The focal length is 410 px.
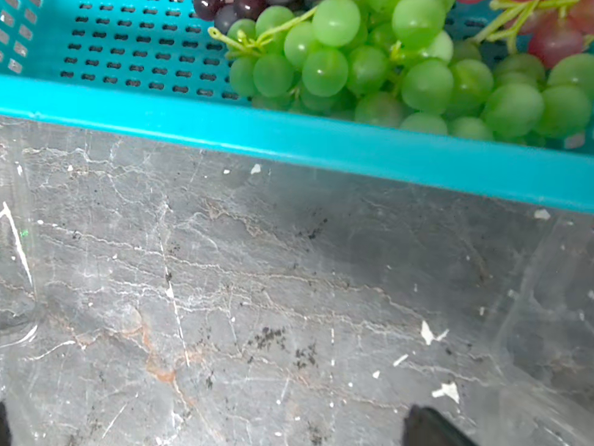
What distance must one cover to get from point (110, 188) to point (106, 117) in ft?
0.375

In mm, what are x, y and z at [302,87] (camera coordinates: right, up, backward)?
(1, 57, -187)

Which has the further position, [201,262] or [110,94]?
[201,262]

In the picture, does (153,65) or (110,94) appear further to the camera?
(153,65)

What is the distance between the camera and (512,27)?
0.627 feet

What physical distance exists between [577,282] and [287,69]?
0.162 meters

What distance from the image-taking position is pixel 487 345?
0.711 feet

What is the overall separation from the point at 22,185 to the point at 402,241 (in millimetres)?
216

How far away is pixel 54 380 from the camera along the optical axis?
206mm

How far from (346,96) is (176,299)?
0.127 meters

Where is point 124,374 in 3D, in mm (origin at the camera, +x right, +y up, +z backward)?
(-91, -74, -208)

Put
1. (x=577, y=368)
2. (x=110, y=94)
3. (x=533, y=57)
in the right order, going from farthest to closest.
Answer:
1. (x=577, y=368)
2. (x=533, y=57)
3. (x=110, y=94)

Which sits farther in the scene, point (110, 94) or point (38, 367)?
point (38, 367)

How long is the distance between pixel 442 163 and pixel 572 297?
14.1 cm

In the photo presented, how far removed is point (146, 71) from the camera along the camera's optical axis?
221mm

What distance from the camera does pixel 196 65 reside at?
221 millimetres

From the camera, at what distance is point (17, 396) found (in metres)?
0.204

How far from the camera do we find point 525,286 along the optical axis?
22.1cm

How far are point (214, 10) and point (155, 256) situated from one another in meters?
0.131

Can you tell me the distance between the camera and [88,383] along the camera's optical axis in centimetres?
20.6

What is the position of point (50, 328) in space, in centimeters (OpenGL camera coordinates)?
(-13.7, -5.5, -20.9)

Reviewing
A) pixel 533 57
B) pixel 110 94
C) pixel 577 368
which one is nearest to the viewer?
pixel 110 94

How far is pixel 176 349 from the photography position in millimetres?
211
